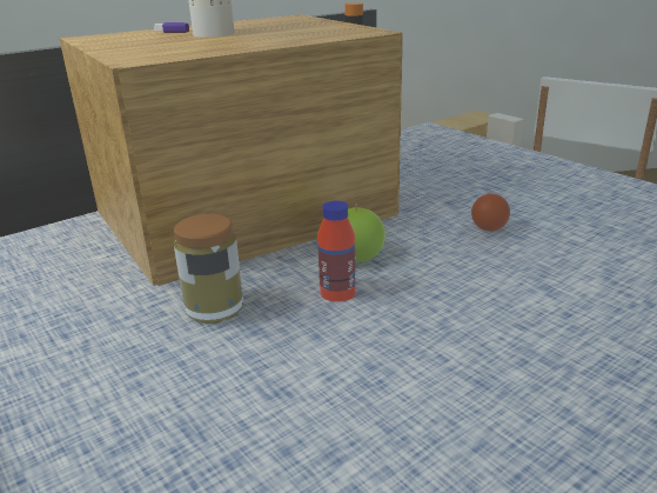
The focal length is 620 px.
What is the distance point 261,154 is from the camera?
0.824 m

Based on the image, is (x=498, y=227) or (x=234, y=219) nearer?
(x=234, y=219)

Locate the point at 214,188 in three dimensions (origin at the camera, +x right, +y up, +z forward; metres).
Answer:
(-0.148, 0.075, 0.806)

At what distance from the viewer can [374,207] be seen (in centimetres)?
96.3

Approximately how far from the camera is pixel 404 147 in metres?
1.305

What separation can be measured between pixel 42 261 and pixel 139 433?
0.422m

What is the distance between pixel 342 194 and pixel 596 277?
1.212 ft

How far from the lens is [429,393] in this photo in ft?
1.989

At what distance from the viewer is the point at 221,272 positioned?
70.1 cm

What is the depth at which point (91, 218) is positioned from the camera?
102.3 cm

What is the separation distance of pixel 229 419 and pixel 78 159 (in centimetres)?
80.2

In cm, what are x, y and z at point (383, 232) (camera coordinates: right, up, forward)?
(7.5, 1.9, 83.6)

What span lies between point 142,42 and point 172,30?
8.8cm

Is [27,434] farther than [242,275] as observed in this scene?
No

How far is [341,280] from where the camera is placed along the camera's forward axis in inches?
29.59

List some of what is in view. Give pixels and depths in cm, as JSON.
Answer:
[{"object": "jar", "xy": [208, 267], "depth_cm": 69.2}, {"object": "ball", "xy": [490, 212], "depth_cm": 89.5}, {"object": "bottle", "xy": [336, 253], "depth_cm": 73.4}]

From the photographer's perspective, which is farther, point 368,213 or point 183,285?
point 368,213

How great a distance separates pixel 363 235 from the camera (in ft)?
2.666
